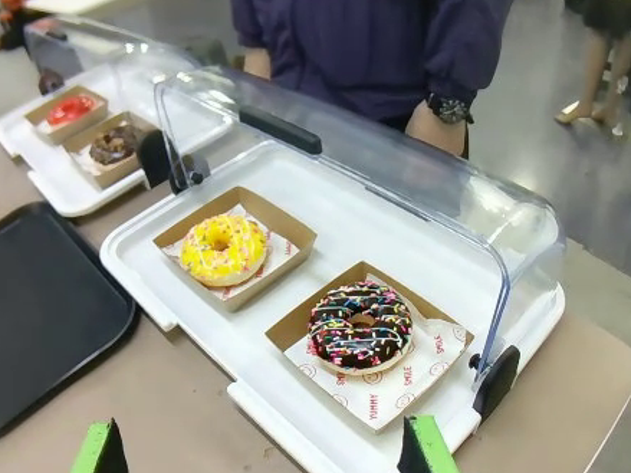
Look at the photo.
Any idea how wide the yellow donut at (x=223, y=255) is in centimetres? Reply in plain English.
roughly 9.4 cm
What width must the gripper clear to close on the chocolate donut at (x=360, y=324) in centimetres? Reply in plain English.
Close to 9.1 cm.
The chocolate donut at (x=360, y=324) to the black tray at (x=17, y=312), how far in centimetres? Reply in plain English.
That's roughly 41.1 cm.
